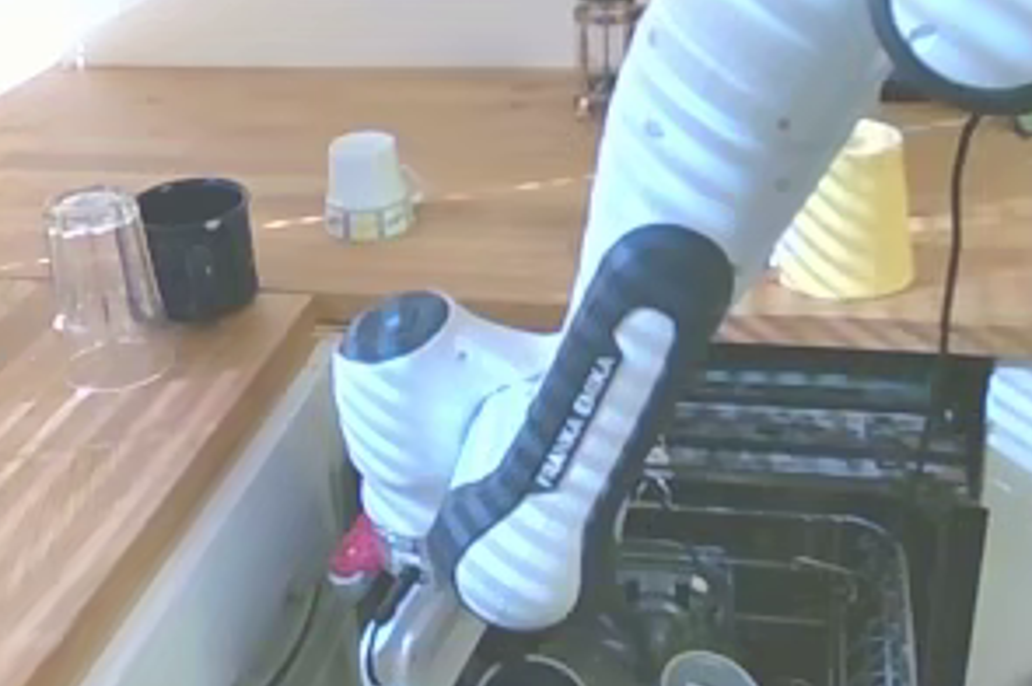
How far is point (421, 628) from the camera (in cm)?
84.3
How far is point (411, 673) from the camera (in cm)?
83.7
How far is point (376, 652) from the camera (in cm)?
82.7
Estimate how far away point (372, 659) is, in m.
0.825
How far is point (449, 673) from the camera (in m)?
0.882
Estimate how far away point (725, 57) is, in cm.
59.9
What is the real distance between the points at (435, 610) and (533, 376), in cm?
17.7
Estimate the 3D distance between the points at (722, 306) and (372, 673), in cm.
34.1
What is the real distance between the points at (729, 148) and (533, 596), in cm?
25.4
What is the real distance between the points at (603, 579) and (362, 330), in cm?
20.0
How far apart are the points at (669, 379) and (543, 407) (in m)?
0.063
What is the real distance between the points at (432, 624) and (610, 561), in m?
0.185
